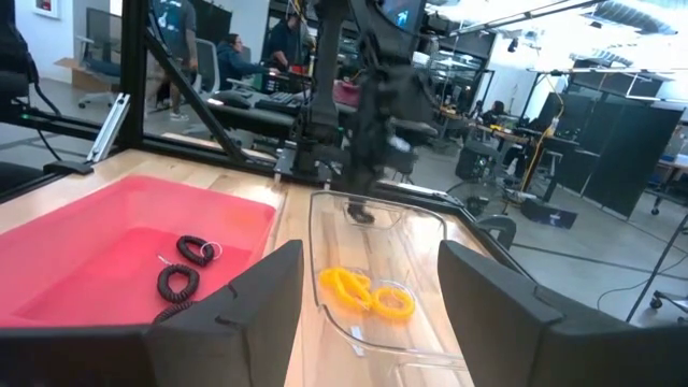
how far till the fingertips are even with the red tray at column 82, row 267 Still 200 millimetres.
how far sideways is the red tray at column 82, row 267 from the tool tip Roughly 272 millimetres left for the red tray at column 82, row 267.
